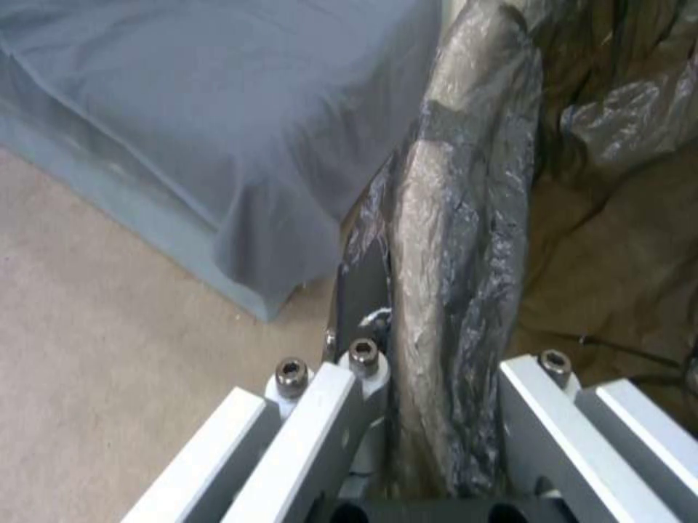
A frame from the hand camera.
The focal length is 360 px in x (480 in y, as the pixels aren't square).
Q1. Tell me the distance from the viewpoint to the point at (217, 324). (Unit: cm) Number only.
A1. 65.4

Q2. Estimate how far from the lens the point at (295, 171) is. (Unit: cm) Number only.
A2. 45.9

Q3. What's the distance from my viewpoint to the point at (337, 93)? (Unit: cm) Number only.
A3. 53.2

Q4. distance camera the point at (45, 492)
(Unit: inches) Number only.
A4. 19.6

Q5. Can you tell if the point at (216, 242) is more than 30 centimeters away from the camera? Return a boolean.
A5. True

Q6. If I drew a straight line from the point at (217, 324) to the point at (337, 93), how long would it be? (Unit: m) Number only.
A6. 0.374

